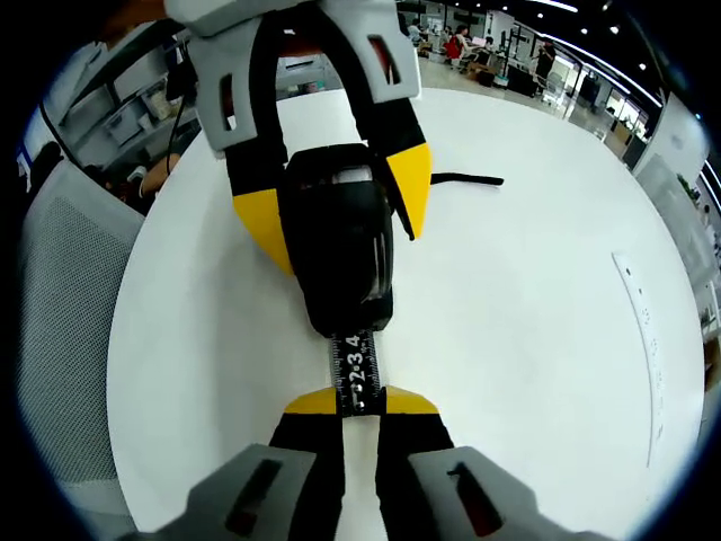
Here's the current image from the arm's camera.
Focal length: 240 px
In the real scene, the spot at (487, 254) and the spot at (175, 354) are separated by 251 mm, point to point.
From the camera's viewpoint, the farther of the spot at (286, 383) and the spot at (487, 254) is the spot at (487, 254).
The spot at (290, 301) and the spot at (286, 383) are 54 mm apart.
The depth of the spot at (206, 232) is 186 mm.
